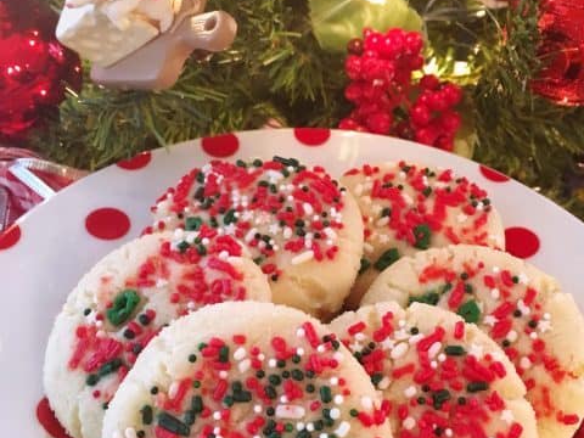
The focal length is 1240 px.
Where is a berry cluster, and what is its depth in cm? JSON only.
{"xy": [398, 90], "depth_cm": 43.3}
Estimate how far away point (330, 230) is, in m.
0.371
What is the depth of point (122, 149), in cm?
41.1
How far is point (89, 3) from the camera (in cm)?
35.6
